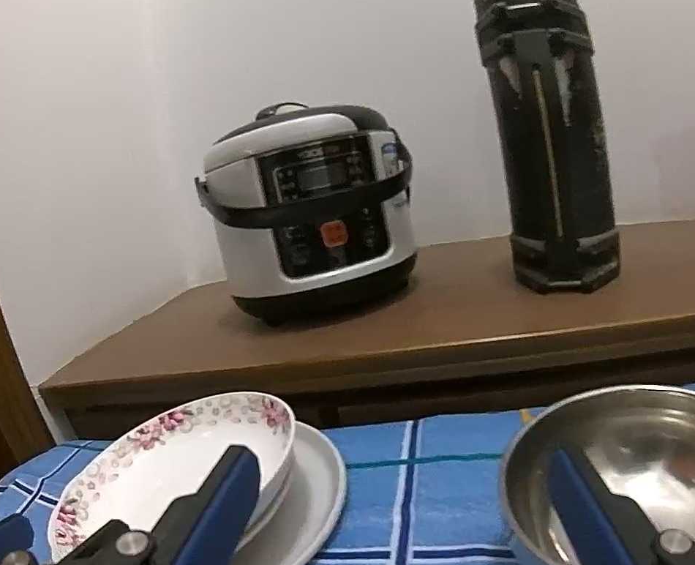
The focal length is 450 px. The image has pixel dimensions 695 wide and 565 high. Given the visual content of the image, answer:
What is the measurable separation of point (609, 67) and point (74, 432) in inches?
36.58

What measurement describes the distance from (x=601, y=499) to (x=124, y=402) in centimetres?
44.7

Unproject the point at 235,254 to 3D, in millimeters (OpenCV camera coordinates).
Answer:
(-110, -29, 430)

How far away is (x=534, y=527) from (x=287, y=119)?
366mm

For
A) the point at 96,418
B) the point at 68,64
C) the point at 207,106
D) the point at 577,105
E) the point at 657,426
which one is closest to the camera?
the point at 657,426

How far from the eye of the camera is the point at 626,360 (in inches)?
11.54

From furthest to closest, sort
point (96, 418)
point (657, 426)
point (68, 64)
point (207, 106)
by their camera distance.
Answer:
1. point (207, 106)
2. point (68, 64)
3. point (96, 418)
4. point (657, 426)

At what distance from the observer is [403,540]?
7.87 inches

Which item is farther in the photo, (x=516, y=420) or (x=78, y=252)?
(x=78, y=252)

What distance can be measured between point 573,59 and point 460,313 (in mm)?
258

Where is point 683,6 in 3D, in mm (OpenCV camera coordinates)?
(542, -501, 492)

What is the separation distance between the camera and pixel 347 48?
662 millimetres

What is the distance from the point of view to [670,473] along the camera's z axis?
0.496ft

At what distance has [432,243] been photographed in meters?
0.710

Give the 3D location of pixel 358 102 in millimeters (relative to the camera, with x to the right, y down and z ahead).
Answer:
(11, -291, 680)

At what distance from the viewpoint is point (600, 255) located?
365 millimetres

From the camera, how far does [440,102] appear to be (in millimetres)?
652

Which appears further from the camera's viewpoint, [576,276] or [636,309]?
[576,276]

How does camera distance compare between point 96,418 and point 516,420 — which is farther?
point 96,418

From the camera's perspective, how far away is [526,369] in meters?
0.313

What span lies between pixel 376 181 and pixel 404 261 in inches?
3.43

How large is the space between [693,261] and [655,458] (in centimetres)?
34.9

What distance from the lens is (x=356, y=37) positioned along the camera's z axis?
654mm
